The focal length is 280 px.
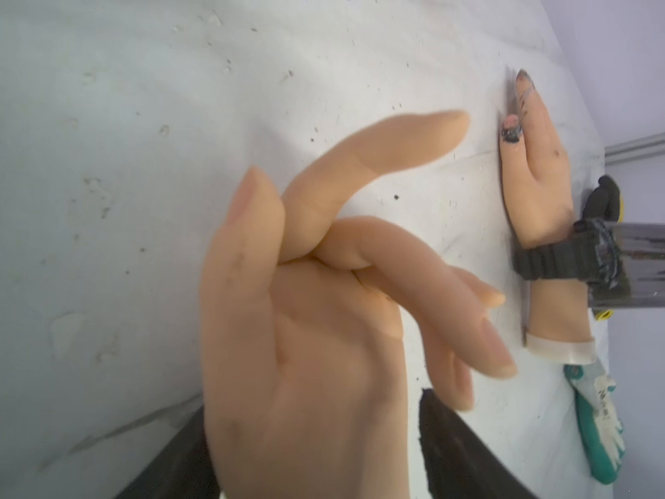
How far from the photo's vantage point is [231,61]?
104 mm

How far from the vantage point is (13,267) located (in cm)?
6.8

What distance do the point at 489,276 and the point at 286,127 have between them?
199mm

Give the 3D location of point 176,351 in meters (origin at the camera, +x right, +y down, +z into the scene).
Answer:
(-0.050, 0.031, 0.090)

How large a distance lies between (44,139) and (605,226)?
0.345m

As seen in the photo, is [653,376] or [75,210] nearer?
[75,210]

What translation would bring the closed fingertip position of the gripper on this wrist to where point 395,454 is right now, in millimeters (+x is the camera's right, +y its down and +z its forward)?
(24, 20, 6)

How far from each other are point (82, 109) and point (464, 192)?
0.706 feet

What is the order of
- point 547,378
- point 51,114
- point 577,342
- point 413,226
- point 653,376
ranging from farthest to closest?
point 653,376 → point 547,378 → point 577,342 → point 413,226 → point 51,114

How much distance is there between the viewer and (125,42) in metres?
0.084

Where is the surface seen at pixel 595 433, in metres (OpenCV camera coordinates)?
(0.337, 0.221, 0.364)

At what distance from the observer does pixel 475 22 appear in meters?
0.238

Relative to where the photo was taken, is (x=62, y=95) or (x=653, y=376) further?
(x=653, y=376)

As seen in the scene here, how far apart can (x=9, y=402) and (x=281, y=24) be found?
0.480ft

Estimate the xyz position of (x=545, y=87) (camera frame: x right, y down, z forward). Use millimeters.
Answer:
(270, -192, 355)

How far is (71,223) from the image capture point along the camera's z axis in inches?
2.96

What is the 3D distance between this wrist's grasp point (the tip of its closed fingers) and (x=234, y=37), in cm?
13.0

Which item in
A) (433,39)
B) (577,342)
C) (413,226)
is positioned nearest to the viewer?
(413,226)

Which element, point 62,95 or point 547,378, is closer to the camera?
point 62,95

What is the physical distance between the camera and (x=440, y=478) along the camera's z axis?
82mm

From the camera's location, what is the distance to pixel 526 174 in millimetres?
239

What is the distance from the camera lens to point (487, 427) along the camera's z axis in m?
0.217

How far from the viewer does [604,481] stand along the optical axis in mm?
395

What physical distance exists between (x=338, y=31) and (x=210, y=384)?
0.153m

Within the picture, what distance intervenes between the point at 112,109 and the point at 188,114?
2.1cm

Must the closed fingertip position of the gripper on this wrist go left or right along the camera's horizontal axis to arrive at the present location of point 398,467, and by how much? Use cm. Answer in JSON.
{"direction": "right", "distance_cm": 2.5}

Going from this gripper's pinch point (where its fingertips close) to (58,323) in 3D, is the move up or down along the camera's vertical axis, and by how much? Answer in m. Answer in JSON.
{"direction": "up", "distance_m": 0.031}
